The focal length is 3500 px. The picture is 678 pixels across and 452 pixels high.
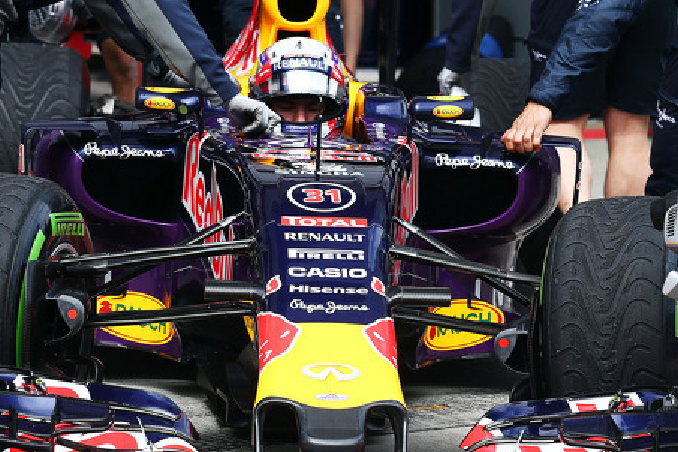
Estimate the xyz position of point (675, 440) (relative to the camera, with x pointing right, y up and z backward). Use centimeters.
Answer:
(87, -55, -897)

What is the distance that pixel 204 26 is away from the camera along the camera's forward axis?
21.1 m

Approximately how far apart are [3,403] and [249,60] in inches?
199

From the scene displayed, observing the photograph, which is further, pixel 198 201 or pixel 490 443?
pixel 198 201

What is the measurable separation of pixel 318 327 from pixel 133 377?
3.59 metres

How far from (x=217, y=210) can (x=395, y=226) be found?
661 millimetres

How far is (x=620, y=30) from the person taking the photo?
43.1 ft

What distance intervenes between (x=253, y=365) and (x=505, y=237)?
70.7 inches

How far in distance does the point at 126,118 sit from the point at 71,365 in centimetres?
195

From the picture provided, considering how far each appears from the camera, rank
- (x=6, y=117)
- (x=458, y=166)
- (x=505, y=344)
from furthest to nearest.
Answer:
(x=6, y=117), (x=458, y=166), (x=505, y=344)

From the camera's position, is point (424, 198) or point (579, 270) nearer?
point (579, 270)

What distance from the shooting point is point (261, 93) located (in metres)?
12.4

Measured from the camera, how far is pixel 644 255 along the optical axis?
1032 centimetres

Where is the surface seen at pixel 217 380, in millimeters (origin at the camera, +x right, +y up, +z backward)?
(-400, -511, -11531)

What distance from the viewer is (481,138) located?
12.7 metres

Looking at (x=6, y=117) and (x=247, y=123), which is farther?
(x=6, y=117)

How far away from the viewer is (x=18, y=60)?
55.0 ft

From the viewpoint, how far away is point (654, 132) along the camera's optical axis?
1356 cm

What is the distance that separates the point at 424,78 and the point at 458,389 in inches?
285

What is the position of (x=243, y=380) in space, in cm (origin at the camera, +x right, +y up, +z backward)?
(-31, -50, -1130)

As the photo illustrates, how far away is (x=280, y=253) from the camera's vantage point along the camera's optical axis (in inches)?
393

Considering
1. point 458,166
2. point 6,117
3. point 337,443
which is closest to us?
point 337,443

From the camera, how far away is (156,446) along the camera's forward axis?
9038 mm
